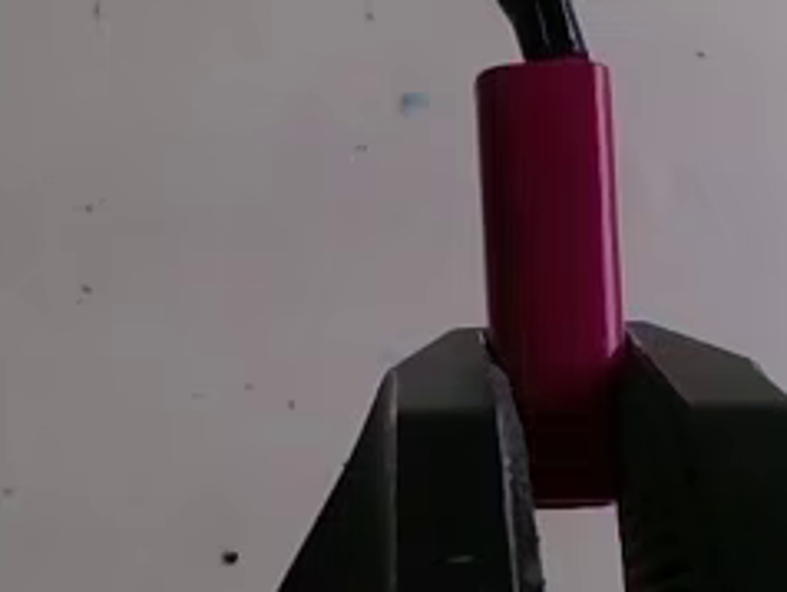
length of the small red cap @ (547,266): 34 millimetres
